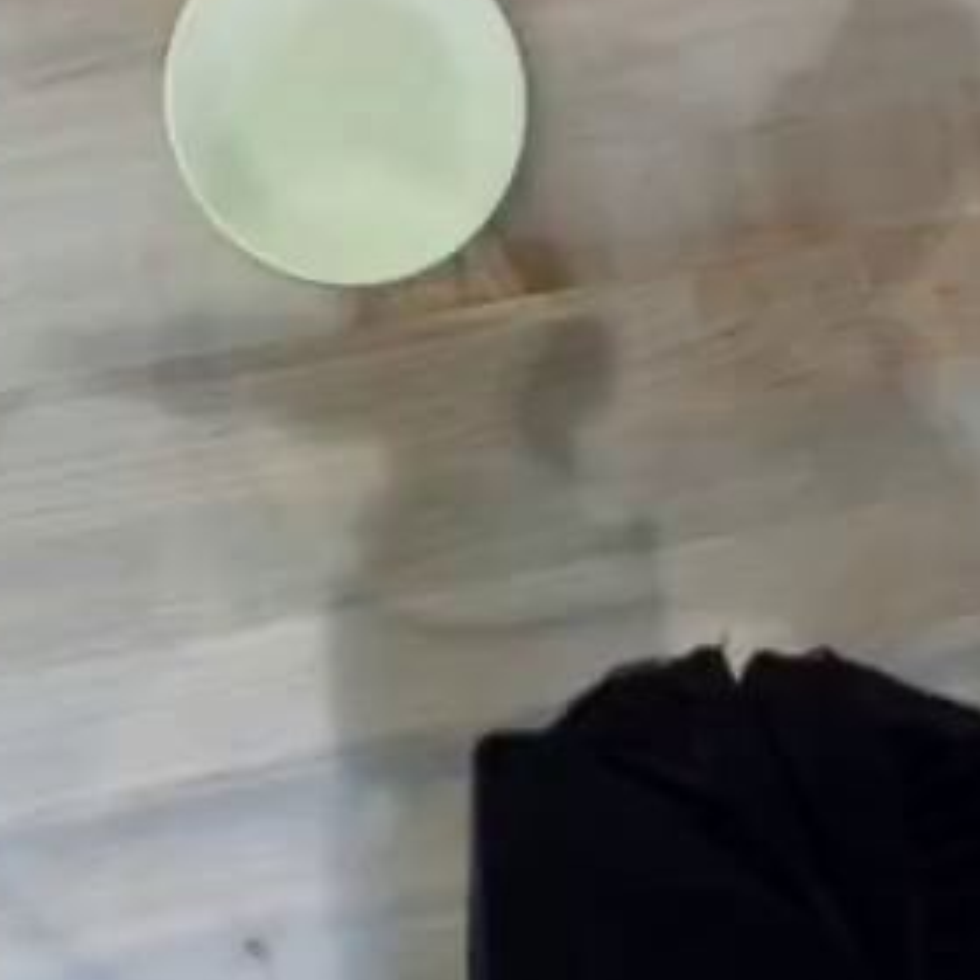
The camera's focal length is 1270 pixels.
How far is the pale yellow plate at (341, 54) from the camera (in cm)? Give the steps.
Actual size ≈ 11.4 cm
Opposite edges: (166, 115), (523, 115)
Apparent size = 523 - 166 = 357 px
Depth = focal length × actual size / apparent size = 1270 × 11.4 / 357 = 40.6 cm
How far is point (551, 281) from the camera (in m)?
0.43
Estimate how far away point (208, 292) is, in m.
0.41
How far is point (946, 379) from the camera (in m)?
0.44
